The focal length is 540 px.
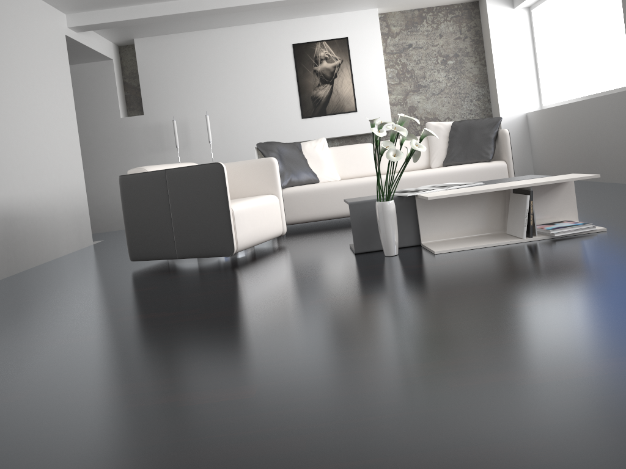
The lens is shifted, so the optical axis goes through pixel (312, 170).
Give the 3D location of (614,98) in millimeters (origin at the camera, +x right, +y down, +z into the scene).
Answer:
(2870, -680, 5121)

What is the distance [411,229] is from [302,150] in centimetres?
221

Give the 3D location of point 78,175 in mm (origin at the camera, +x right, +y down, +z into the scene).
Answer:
(-2449, 58, 5623)

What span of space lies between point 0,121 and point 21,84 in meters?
0.54

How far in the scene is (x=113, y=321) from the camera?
236 centimetres

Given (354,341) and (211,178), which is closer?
(354,341)

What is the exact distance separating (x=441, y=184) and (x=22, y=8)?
13.3 ft

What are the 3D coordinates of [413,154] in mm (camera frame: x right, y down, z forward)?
(576, -87, 3080)

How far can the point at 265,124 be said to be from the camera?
716 centimetres

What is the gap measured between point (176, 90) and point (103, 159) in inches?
52.8

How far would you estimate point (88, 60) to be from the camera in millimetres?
6997

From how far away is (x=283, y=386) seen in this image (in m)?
1.43

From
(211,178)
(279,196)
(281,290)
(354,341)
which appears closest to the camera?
(354,341)

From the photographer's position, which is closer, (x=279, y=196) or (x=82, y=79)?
(x=279, y=196)

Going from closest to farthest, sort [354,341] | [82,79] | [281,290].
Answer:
[354,341] < [281,290] < [82,79]

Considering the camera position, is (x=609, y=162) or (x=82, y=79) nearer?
(x=609, y=162)

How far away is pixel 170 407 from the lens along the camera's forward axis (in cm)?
139

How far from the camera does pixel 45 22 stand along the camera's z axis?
531 cm

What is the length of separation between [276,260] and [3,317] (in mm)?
1491

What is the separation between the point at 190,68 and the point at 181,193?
13.0 ft

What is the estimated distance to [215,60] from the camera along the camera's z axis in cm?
715

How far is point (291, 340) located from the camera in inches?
71.0

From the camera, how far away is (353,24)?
7154mm
